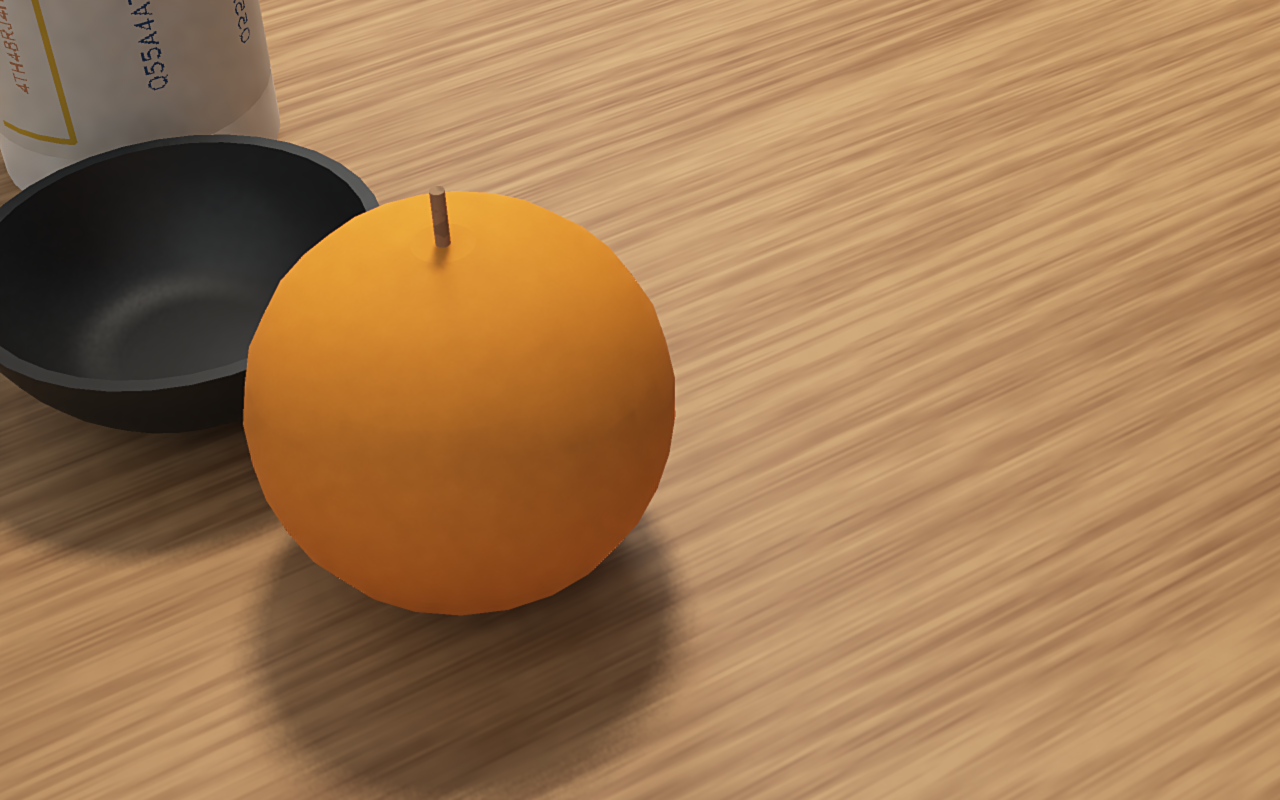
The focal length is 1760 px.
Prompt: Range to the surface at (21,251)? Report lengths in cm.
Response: 36.1 cm

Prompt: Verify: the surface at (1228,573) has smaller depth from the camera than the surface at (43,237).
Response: yes

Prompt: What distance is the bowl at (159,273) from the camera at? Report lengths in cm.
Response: 38.0 cm

